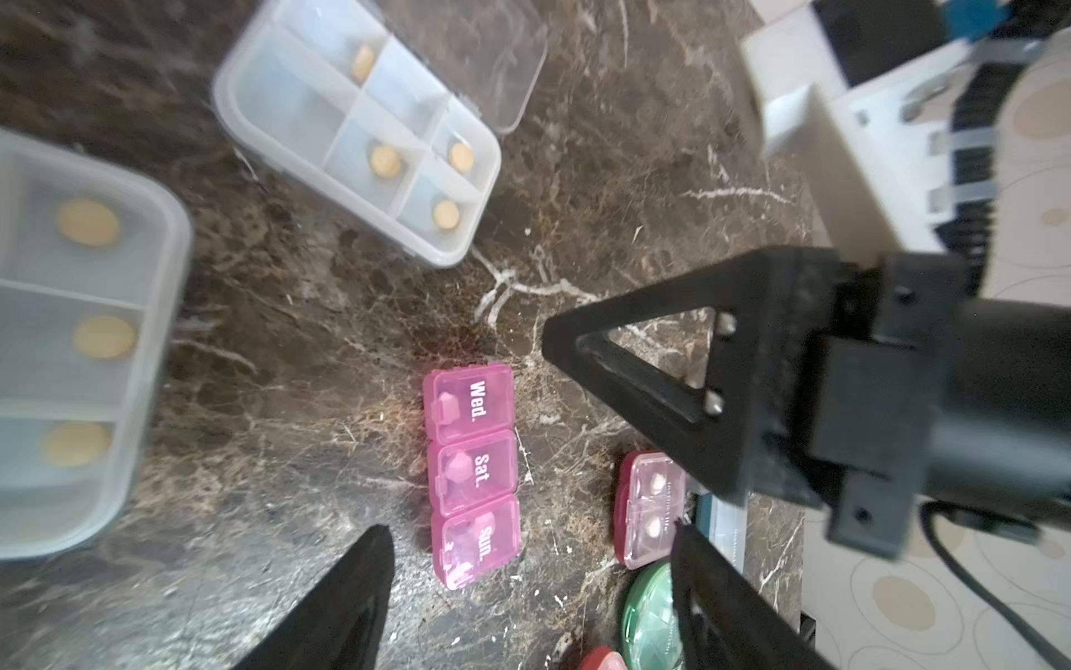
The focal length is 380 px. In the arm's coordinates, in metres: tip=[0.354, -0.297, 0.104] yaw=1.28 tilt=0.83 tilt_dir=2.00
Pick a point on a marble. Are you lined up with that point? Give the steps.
Marble: pixel (318, 324)
Going straight down, the gripper lands at: (398, 464)
Gap right in the image ≈ -0.032 m
Gap up in the image ≈ 0.056 m
Image right, in the arm's axes = (cos(yaw), sin(yaw)) = (cos(1.28), sin(1.28)) = (0.287, 0.958)
Image up, in the arm's axes = (-sin(yaw), cos(yaw)) = (-0.958, 0.287)
Move = gap right × image right + gap up × image up = -0.032 × (0.287, 0.958) + 0.056 × (-0.958, 0.287) = (-0.063, -0.015) m
New position = tip + move = (0.354, -0.297) + (-0.063, -0.015) = (0.291, -0.312) m
Distance to move = √((-0.063)² + (-0.015)²) = 0.065 m
Lined up (within 0.02 m)? 0.065 ≥ 0.02, so no
